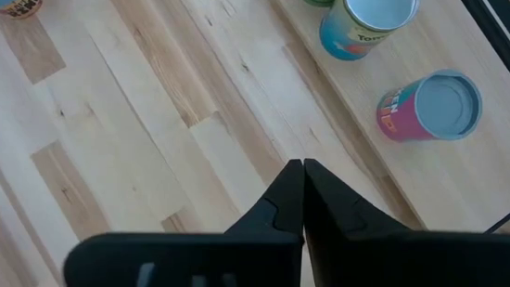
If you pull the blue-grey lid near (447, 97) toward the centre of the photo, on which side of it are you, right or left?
Left
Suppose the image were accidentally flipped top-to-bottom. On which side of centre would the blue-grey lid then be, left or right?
Right
